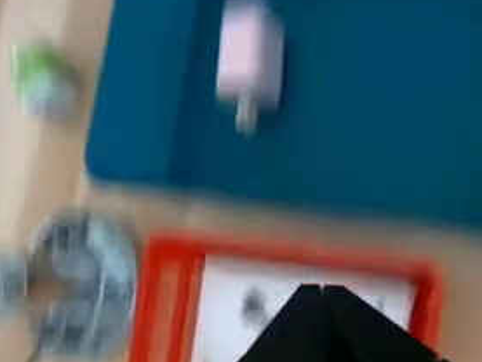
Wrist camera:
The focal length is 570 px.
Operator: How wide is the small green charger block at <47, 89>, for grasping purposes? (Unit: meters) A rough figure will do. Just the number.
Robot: 0.04
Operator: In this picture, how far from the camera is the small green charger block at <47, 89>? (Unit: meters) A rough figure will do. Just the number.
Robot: 0.39
